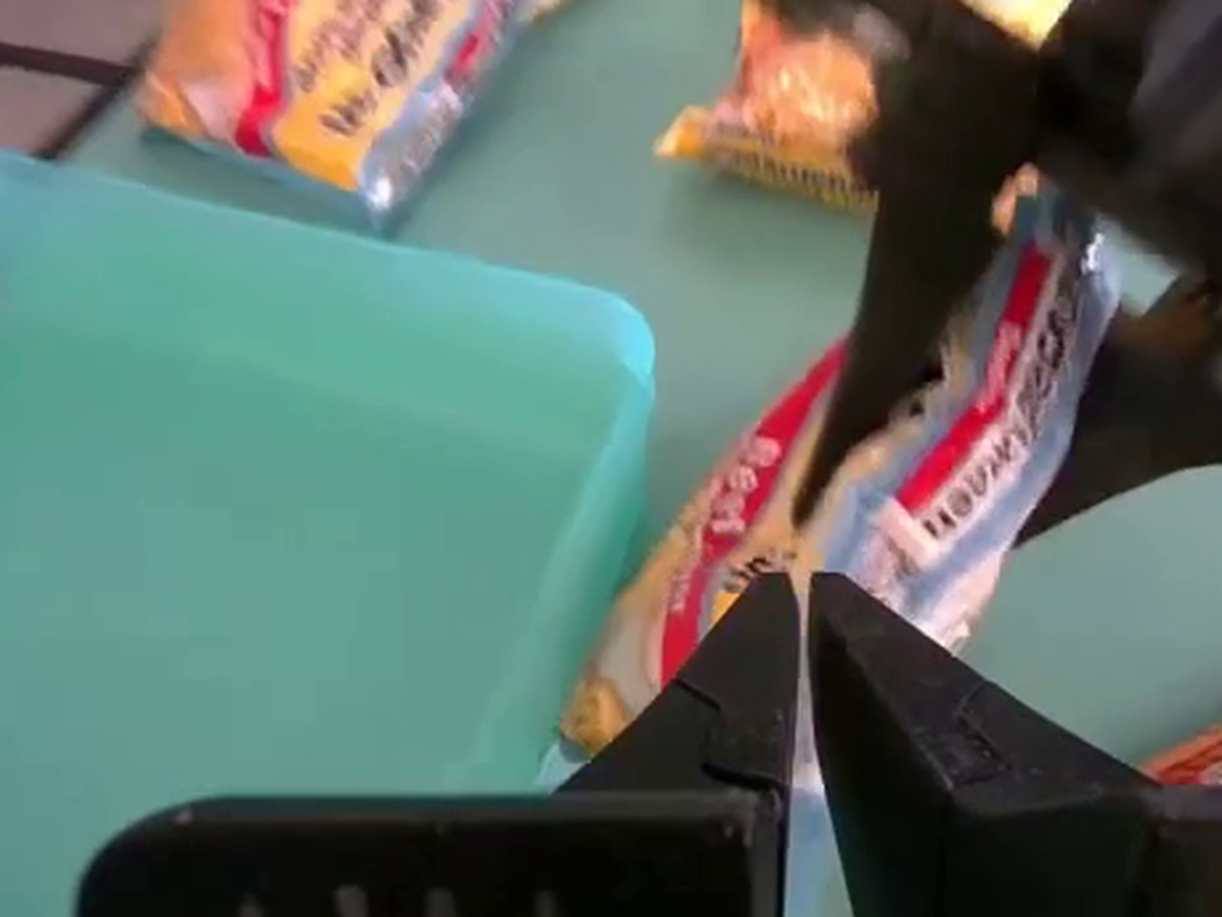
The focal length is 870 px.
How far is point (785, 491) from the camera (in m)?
0.159
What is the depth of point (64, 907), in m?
0.196
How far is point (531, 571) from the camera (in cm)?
23.4
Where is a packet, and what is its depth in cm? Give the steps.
Position in the image: (324, 88)
Opposite edges: (141, 111), (465, 111)
Size in pixels = 465 - 141 = 324 px
Actual size ~ 11.7 cm
Distance from the camera = focal length * actual size / size in pixels = 870 * 11.7 / 324 = 31.4 cm
